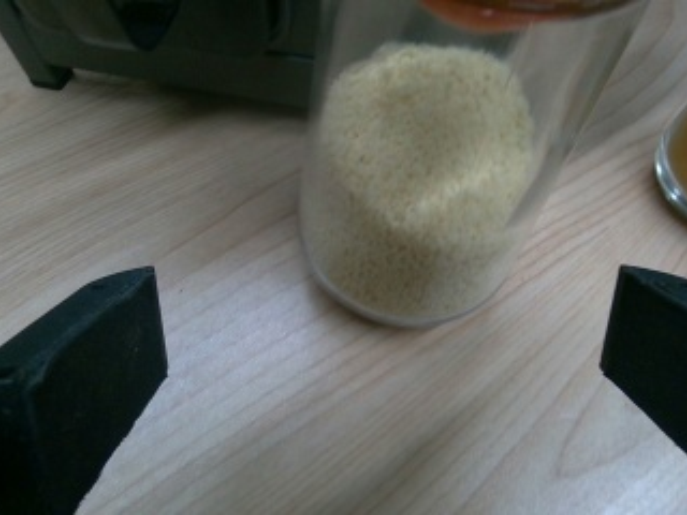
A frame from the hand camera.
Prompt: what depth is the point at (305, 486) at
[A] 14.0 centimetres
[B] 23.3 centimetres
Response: A

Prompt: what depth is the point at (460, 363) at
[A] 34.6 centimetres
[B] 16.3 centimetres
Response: B

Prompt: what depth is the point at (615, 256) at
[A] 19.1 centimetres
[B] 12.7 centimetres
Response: A

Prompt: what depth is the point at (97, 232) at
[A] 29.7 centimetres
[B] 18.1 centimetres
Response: B

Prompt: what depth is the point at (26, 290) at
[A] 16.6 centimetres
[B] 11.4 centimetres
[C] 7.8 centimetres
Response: A

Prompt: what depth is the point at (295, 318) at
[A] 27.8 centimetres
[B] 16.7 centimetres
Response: B

